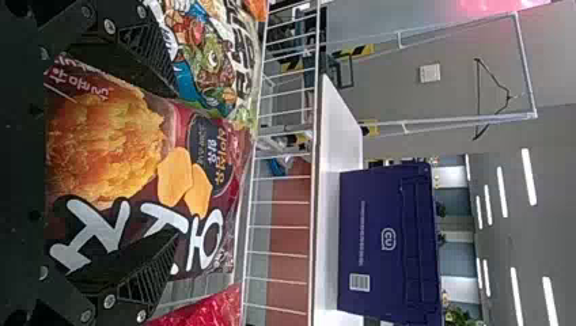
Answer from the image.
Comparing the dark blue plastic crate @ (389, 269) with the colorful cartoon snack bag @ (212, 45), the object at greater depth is the dark blue plastic crate.
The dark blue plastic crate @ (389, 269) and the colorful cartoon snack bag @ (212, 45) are 918 mm apart.
